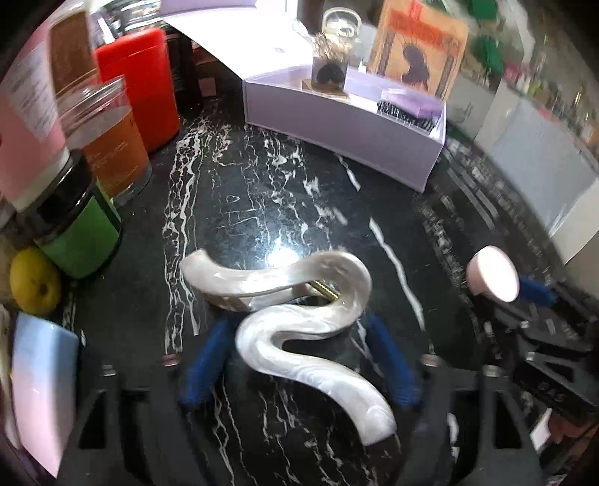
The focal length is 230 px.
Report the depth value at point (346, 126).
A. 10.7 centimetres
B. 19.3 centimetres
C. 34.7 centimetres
B. 19.3 centimetres
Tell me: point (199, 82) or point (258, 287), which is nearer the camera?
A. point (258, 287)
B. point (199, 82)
A. point (258, 287)
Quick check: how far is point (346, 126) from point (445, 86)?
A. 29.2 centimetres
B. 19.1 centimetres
A. 29.2 centimetres
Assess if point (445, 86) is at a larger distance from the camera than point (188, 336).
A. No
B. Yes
B. Yes
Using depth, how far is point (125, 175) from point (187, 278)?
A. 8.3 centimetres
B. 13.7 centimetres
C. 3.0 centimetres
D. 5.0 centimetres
B. 13.7 centimetres
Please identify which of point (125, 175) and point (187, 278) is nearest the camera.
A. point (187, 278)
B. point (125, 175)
A. point (187, 278)
